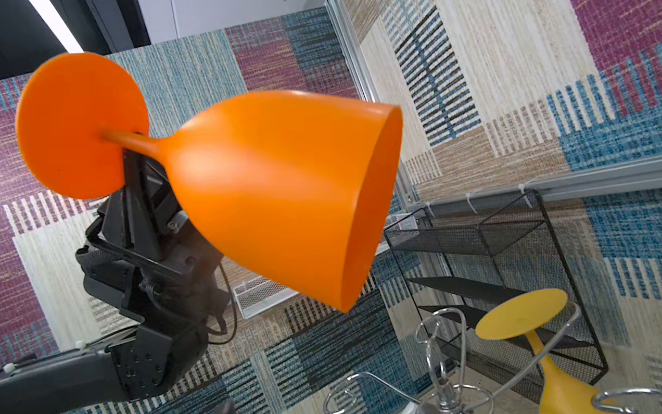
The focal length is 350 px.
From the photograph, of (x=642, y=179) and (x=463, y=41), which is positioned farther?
(x=463, y=41)

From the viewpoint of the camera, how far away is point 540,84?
0.536 meters

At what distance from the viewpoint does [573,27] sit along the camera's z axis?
471mm

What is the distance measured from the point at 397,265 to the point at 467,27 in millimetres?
537

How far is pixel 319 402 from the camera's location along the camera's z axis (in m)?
0.826

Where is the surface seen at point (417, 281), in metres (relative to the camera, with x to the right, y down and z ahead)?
(0.191, 0.158, 0.780)

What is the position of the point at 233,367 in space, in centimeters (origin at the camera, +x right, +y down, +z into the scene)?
(-21.9, 33.9, 77.3)

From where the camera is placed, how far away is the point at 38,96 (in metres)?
0.169

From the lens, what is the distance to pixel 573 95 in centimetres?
50.2

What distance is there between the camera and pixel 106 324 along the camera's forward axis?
0.700 metres

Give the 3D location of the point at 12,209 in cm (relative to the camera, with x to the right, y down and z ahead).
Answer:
(-61.7, 0.5, 66.8)

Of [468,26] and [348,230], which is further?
[468,26]

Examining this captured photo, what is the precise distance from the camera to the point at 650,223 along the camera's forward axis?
0.478 meters

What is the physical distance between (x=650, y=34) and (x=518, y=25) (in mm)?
164

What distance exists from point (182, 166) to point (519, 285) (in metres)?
0.744

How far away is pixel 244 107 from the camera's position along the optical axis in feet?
0.454

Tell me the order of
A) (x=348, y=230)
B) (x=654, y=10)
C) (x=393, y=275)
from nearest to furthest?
(x=348, y=230), (x=654, y=10), (x=393, y=275)

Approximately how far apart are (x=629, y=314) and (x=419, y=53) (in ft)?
1.832

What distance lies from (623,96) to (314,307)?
671mm

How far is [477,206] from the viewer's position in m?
0.676

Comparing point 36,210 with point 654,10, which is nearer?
point 654,10

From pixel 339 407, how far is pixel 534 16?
2.701 ft

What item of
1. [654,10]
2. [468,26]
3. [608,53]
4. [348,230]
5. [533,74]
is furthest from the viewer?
[468,26]
